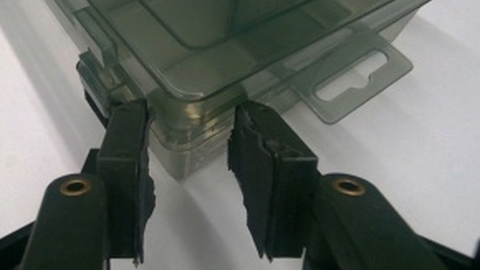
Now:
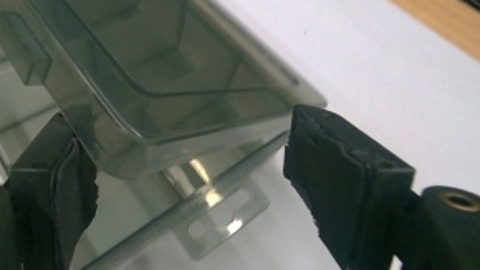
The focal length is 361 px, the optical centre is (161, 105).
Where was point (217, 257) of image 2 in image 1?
[335, 148]
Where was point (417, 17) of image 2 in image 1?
out of view
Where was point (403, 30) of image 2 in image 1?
out of view
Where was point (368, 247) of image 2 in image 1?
on the gripper
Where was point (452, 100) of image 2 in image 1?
out of view
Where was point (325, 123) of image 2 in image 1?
on the gripper
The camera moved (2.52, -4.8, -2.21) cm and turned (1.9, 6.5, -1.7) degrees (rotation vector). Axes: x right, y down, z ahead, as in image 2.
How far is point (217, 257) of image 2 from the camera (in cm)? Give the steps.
Match in image 1: (335, 148)
Lens distortion: small
With the camera's turn undone = (335, 148) rotated by (-1.9, -6.5, 1.7) degrees = (286, 162)
Disparity in y = 162 - 257 = -95 px
Pixels from centre = 162 - 105 = 57 px
Depth = (focal length * move down - pixels from centre * move ahead) / disparity = (361 * (-4.8) - 57 * (-2.21)) / (-95) = (-1732.8 - (-125.97)) / (-95) = -1606.83 / (-95) = 16.9 cm
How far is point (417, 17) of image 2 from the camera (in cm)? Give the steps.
Match in image 1: out of view, so can't triangulate
Depth ≈ 31.7 cm
